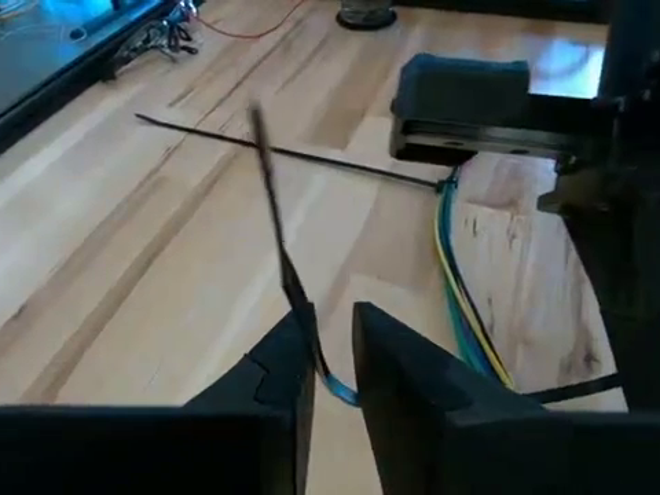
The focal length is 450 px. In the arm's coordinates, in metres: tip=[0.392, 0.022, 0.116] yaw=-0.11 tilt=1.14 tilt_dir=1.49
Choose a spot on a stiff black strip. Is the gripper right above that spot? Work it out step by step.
Stiff black strip: pixel (582, 389)
Going straight down, the gripper lands at: (326, 486)
Error right in the picture ≈ 0.123 m
Error up in the picture ≈ 0.039 m
Picture right, in the arm's axes = (cos(yaw), sin(yaw)) = (cos(-0.11), sin(-0.11)) = (0.994, -0.110)
Picture up, in the arm's axes = (-sin(yaw), cos(yaw)) = (0.110, 0.994)
Move = error right × picture right + error up × picture up = 0.123 × (0.994, -0.110) + 0.039 × (0.110, 0.994) = (0.127, 0.025) m
New position = tip + move = (0.392, 0.022) + (0.127, 0.025) = (0.519, 0.047) m
Distance to move = √(0.127² + 0.025²) = 0.129 m
Lined up (within 0.02 m)? 0.129 ≥ 0.02, so no
